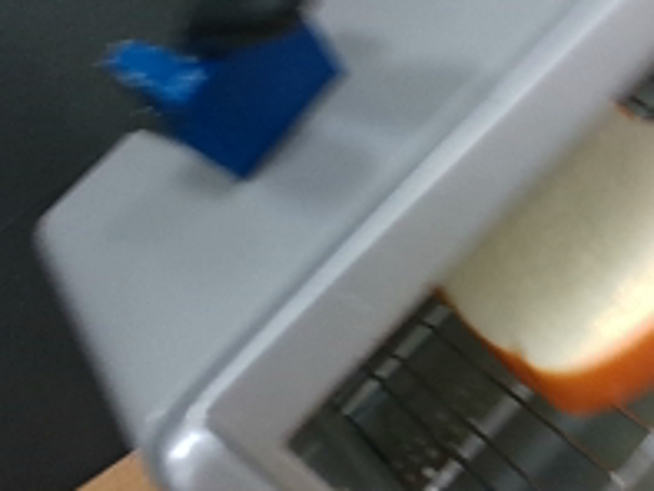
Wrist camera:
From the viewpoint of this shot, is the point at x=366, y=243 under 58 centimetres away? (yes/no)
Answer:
Yes.
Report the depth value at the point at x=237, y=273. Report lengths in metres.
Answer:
0.289 metres.
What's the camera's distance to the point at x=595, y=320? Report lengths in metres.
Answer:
0.316 metres.
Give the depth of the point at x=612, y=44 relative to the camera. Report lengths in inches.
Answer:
10.5 inches.
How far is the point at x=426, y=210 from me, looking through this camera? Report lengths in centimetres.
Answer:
26.5 centimetres.
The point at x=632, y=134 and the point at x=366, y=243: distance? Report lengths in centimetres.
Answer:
14.7 centimetres.
